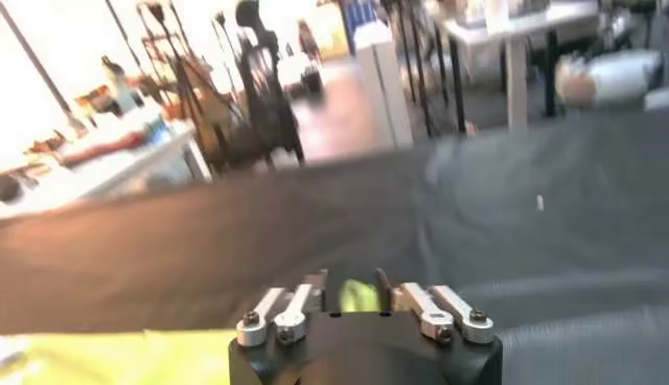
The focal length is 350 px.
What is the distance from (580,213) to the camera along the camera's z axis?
288mm

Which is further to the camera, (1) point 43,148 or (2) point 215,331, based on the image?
(1) point 43,148

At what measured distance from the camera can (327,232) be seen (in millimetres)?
366

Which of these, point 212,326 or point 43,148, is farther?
point 43,148

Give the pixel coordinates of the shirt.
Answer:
[359,296]

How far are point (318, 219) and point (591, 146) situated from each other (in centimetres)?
30.9

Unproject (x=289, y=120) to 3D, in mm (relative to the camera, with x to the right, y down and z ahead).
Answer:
(-278, -454, 2018)

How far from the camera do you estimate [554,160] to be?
0.367 meters

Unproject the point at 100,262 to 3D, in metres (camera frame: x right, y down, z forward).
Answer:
(-0.312, 0.084, 0.453)

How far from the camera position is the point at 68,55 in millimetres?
3718

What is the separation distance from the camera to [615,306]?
0.211 metres

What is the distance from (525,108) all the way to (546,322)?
4.052ft

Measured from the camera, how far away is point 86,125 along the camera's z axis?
109.31 inches

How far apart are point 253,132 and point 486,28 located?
123.2 centimetres

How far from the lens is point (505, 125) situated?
2354 mm

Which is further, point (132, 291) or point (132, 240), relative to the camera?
point (132, 240)

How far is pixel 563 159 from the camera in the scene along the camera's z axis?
0.364m

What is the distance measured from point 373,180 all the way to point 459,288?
20.8 centimetres
